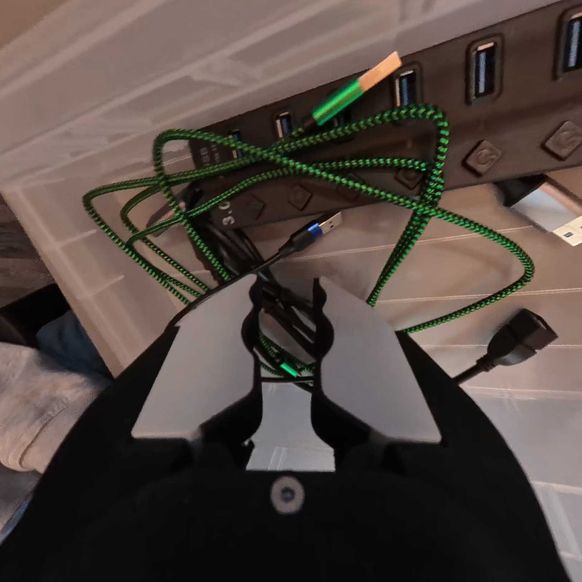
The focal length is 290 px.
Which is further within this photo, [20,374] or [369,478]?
[20,374]

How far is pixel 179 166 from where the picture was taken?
16.5 cm

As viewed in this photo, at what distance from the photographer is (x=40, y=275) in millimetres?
1465

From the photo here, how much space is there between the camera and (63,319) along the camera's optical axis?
480 mm

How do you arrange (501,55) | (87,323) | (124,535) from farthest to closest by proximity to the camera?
(87,323) > (501,55) > (124,535)

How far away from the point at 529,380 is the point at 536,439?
0.107 feet

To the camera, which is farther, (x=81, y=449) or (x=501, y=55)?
(x=501, y=55)

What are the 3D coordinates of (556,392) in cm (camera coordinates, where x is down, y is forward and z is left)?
(6.0, 16.9, -15.5)

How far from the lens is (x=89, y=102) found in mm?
78

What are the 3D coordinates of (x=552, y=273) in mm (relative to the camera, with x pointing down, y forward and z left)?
(-8, 137, -123)

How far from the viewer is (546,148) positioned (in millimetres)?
94

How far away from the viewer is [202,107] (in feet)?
0.334

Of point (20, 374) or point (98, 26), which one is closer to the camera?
point (98, 26)

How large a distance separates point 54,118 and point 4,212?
5.805ft

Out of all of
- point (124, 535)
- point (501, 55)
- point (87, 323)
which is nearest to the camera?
point (124, 535)

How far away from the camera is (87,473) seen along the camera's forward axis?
0.181 ft

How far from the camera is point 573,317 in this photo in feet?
0.476

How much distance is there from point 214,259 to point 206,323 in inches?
2.36

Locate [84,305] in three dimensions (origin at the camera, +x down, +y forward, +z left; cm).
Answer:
(0.9, 17.7, 12.8)

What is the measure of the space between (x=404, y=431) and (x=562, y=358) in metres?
0.153

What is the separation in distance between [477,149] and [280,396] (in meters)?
0.198

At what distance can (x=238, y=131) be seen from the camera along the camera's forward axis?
122mm

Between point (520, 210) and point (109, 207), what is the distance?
0.728ft
